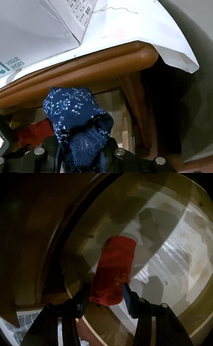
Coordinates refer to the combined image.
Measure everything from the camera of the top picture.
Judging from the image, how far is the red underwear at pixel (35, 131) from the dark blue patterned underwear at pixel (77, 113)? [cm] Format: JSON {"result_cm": 31.5}
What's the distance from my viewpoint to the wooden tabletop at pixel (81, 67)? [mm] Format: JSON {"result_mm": 122}
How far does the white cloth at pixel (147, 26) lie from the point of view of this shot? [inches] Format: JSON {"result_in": 4.7}
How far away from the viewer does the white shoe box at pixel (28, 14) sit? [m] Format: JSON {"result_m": 0.095}
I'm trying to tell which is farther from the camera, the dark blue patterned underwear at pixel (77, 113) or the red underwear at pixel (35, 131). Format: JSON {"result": "red underwear"}
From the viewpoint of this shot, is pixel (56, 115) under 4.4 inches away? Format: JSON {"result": true}
